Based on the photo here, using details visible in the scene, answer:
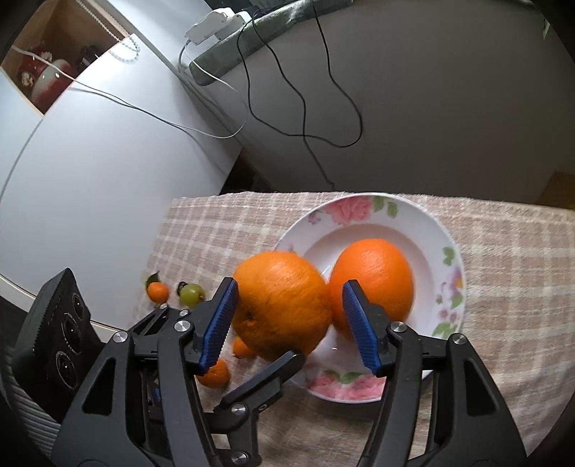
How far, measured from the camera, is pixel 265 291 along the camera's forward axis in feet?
0.378

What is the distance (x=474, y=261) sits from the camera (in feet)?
0.472

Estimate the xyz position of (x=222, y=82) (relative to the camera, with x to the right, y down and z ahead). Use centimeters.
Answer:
(-15.8, -34.3, 42.7)

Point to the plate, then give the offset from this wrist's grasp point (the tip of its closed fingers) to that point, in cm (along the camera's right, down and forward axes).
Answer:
(442, 231), offset (11.9, -3.3, 1.4)

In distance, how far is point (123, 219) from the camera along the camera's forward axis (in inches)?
15.06

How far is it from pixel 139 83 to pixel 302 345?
0.596 m

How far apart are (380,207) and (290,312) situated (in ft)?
0.418

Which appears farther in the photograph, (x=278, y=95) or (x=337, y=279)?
(x=278, y=95)

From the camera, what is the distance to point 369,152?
516 millimetres

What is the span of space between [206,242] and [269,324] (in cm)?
24.9

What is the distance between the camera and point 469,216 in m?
0.162

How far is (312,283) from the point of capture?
0.118 meters

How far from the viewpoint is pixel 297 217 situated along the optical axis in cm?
26.6

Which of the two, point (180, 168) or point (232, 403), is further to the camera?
point (180, 168)

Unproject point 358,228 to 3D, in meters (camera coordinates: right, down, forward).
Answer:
(0.065, 0.002, 0.200)

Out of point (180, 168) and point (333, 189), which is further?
point (333, 189)

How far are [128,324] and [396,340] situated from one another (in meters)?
0.510

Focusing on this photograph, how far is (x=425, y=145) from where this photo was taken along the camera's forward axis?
424 mm
